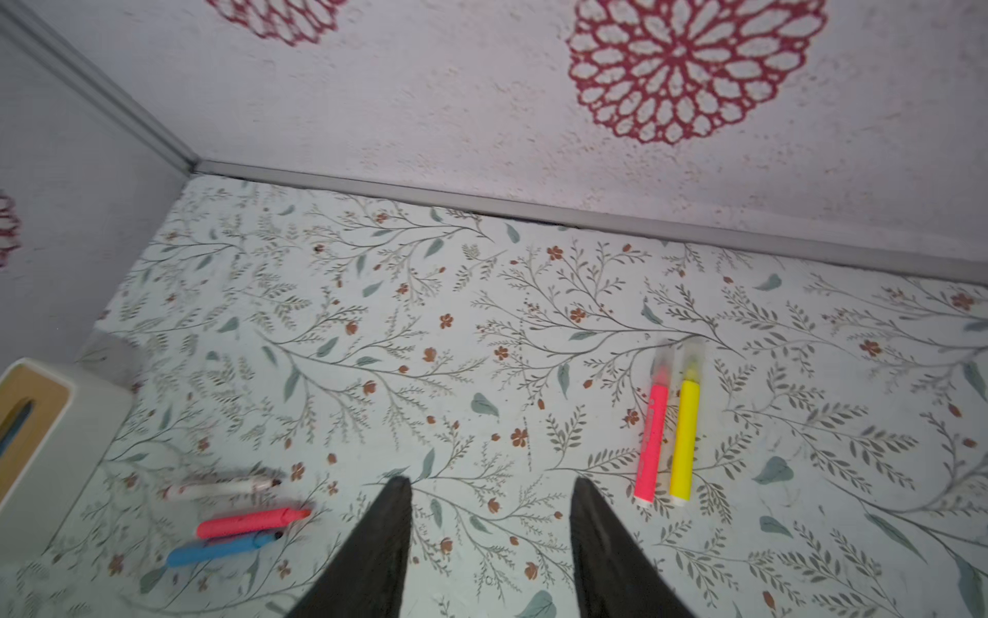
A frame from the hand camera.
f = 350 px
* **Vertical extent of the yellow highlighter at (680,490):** 0.6 inches
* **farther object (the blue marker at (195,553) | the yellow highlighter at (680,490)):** The blue marker
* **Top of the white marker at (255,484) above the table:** 0.6 inches
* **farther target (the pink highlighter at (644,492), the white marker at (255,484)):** The white marker
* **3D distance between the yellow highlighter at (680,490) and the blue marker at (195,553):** 17.9 inches
